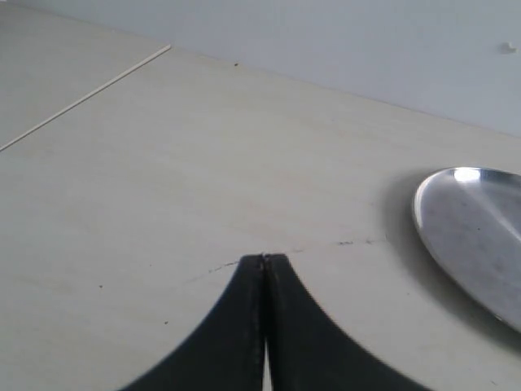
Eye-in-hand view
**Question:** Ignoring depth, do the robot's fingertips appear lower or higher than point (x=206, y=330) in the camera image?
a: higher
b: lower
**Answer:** a: higher

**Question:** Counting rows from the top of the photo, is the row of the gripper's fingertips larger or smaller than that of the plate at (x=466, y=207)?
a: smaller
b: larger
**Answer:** b: larger

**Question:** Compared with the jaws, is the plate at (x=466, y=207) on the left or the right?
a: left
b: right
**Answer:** b: right

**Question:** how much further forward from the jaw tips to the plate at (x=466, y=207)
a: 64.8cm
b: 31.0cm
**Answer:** b: 31.0cm

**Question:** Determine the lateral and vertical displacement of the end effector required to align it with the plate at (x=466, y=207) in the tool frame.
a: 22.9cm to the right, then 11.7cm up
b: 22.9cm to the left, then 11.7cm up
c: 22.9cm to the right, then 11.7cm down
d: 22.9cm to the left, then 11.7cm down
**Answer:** c: 22.9cm to the right, then 11.7cm down

